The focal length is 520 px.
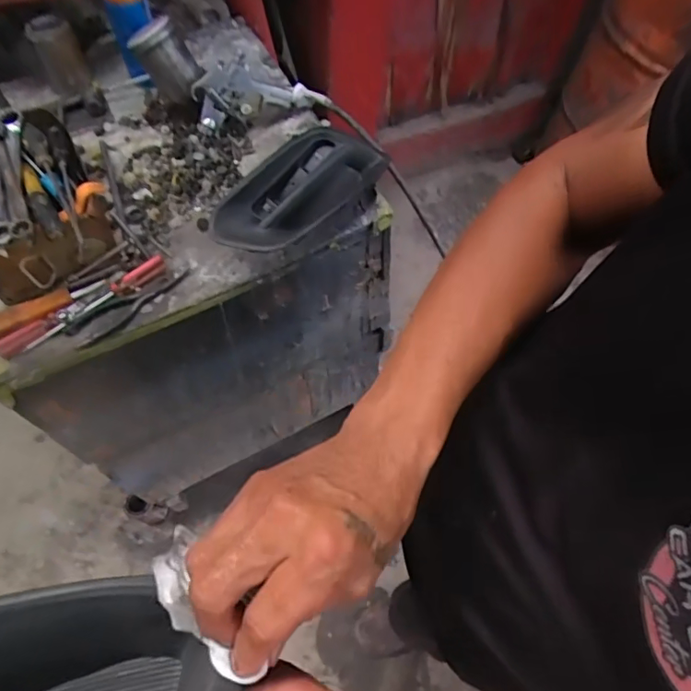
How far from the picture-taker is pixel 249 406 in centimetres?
105.7

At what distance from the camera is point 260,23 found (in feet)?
3.631

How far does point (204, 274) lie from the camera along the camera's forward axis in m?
0.744

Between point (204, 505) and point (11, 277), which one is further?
point (204, 505)

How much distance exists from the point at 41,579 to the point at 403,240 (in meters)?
1.380

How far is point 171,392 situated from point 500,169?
1.401 metres

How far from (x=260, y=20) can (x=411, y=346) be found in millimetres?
1059

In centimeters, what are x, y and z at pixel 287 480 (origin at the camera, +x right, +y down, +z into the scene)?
(-2.8, 6.7, 25.7)

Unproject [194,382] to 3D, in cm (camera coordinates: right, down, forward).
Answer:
(-26.0, 6.4, 89.9)

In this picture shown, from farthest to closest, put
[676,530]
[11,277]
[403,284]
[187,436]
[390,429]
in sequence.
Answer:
[403,284]
[187,436]
[11,277]
[390,429]
[676,530]

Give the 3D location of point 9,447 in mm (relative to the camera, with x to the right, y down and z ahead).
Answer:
(-825, 250, 1279)

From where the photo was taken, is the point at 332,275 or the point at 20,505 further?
the point at 20,505

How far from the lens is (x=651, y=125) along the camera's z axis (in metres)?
0.289

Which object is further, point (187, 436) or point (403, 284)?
point (403, 284)

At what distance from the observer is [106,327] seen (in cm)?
69.7

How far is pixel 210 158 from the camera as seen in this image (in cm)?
81.1

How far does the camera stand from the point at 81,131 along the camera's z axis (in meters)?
0.856

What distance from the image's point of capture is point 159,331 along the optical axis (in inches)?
28.51

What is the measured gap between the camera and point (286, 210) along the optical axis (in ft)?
2.349

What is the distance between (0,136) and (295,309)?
1.539 feet

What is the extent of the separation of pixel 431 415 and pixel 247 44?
35.90 inches

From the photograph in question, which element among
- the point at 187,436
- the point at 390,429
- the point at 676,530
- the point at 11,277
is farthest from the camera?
the point at 187,436

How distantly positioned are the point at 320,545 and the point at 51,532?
4.206 ft
